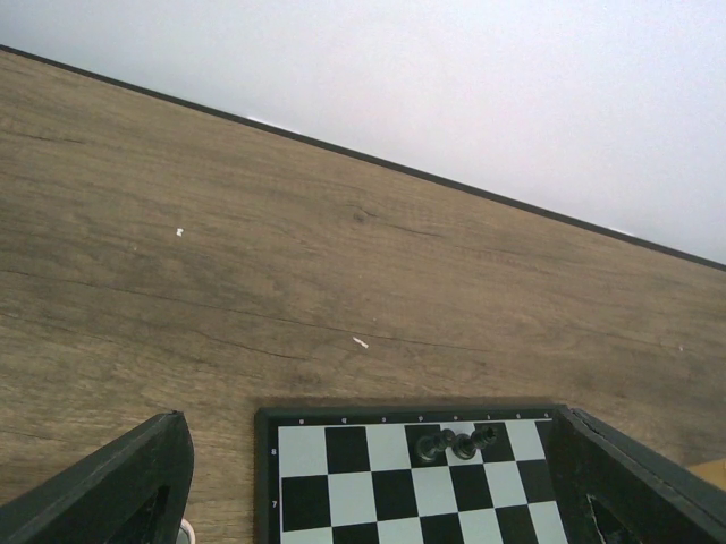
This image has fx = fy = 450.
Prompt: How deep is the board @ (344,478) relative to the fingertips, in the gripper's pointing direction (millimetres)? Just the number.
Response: 144

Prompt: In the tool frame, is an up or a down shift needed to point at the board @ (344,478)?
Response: down

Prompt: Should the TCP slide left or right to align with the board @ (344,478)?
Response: left

